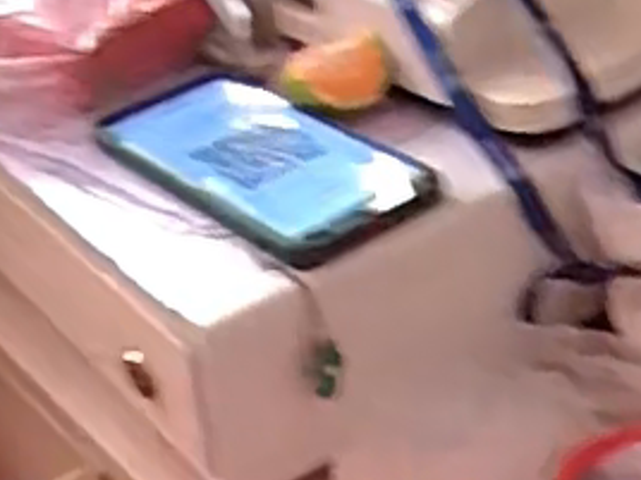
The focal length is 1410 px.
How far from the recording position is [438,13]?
584mm

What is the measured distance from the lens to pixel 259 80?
63.1 centimetres

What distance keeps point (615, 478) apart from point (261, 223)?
158mm

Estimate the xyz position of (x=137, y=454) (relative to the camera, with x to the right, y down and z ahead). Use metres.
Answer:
(-0.073, 0.085, 0.563)

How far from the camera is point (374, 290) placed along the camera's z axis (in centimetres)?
53.0

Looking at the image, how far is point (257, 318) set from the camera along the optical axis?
0.49 m

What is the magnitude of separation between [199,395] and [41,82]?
188mm

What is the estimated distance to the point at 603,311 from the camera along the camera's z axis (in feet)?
1.83

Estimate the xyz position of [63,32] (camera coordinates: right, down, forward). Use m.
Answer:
(-0.115, -0.093, 0.622)

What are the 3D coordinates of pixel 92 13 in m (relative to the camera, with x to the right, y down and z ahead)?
(-0.102, -0.102, 0.624)

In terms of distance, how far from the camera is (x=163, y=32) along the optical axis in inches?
25.08

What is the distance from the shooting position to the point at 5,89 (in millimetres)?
627

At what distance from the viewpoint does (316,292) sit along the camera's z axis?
522 mm

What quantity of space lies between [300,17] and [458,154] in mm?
130

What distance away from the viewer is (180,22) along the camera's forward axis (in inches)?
25.29

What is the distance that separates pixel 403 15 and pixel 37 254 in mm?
190

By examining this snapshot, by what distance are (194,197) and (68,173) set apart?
0.227ft
